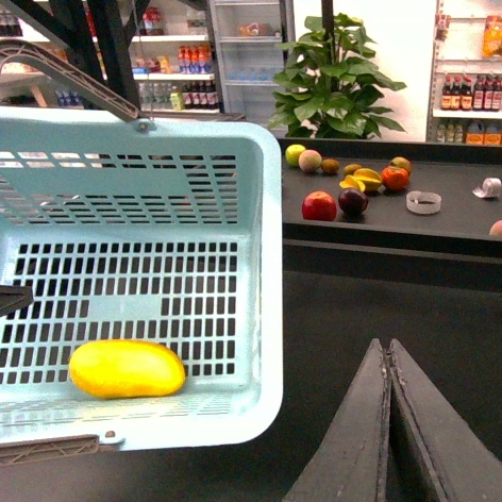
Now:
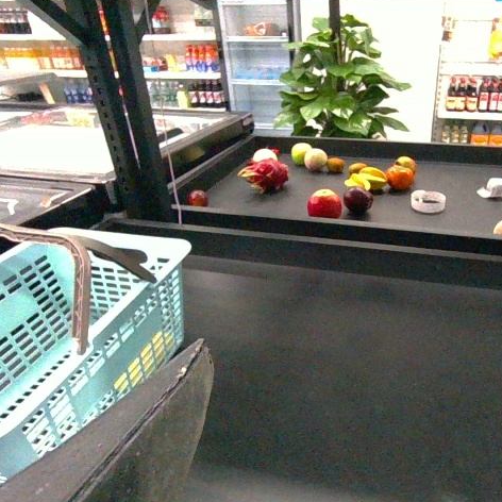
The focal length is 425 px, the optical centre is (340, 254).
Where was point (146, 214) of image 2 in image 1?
hidden
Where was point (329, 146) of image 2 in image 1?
[323, 147]
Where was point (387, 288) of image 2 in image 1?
[383, 292]
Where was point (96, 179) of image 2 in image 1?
hidden
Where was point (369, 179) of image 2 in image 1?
[364, 180]
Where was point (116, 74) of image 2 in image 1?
[104, 76]
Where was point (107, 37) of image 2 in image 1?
[95, 39]
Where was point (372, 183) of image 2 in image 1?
[367, 184]
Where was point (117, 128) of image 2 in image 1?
hidden
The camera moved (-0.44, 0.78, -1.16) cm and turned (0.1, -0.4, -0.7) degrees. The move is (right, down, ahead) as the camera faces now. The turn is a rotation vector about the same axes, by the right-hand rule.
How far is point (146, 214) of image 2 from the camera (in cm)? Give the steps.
Same point in image 1: hidden, so can't triangulate
Estimated depth ≈ 102.6 cm
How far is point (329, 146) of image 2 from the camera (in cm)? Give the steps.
Same point in image 1: (323, 147)
Lens distortion: small
Without the rotation = (323, 147) rotated by (-0.1, 0.4, 0.7) degrees = (327, 148)
Disparity in x = 327 - 329 = -2 px, too small to triangulate
Estimated depth ≈ 160.9 cm
